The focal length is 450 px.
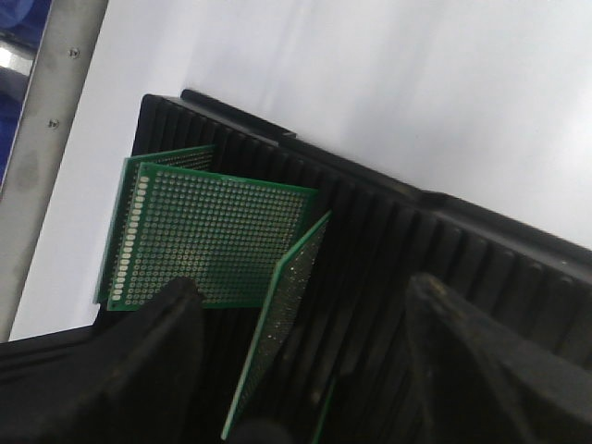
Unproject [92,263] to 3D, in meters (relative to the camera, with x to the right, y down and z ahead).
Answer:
(-0.151, 0.046, 0.338)

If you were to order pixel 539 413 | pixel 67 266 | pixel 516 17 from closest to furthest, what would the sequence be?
pixel 539 413 < pixel 516 17 < pixel 67 266

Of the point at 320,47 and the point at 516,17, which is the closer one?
the point at 516,17

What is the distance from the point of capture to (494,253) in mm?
161

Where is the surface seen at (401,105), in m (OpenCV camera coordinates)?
(0.051, -0.046, 0.219)

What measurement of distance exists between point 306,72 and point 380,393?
16.5 centimetres

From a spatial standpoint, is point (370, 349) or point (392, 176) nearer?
point (370, 349)

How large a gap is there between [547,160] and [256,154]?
0.416 feet

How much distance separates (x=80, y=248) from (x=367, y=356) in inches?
9.95

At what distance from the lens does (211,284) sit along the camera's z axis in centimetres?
19.3

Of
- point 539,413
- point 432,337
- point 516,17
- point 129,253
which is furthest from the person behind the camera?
point 516,17

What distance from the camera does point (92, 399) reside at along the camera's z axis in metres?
0.068

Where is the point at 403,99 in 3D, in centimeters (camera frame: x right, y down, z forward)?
(5.2, -4.9, 21.9)

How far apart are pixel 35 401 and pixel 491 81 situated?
19.8cm

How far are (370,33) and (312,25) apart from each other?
3.6 centimetres

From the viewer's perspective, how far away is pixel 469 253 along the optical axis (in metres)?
0.165

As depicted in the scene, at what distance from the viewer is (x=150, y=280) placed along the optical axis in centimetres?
17.9

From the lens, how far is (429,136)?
0.693 feet

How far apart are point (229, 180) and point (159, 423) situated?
10.3cm

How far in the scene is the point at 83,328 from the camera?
0.961 feet

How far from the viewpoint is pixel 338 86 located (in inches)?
9.40

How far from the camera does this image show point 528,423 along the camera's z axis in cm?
6.7

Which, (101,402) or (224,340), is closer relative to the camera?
(101,402)
